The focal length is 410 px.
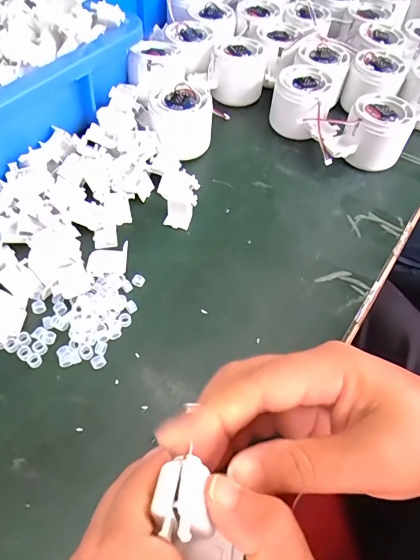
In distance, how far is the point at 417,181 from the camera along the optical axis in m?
0.397

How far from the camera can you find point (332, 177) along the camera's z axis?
39.5 centimetres

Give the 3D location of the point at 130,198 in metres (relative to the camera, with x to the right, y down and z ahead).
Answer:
(-0.069, -0.071, 0.354)

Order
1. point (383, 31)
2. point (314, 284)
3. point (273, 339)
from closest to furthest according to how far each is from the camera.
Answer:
point (273, 339)
point (314, 284)
point (383, 31)

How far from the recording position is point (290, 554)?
0.146 meters

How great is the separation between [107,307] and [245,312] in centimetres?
10.0

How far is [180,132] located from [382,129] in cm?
18.1

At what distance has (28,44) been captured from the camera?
1.120 feet

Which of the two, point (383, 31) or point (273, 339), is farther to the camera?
point (383, 31)

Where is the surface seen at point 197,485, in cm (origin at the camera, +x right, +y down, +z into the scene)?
(-0.5, 8.2, 16.2)

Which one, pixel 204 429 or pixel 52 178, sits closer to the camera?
pixel 204 429

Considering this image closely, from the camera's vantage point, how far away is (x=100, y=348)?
0.277 meters

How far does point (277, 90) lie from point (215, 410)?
0.338 meters

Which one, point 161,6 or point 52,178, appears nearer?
point 52,178

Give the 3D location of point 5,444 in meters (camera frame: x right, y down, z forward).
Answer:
(-0.121, 0.098, 0.242)

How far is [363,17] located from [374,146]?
0.230 m

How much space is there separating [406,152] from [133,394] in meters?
0.363

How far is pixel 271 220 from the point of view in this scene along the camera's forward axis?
35.8 cm

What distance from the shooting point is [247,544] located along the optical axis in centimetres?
14.8

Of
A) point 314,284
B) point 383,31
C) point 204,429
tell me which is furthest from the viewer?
point 383,31

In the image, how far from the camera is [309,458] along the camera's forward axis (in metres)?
0.168

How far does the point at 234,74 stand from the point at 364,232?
219 millimetres

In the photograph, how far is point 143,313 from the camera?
29.6cm
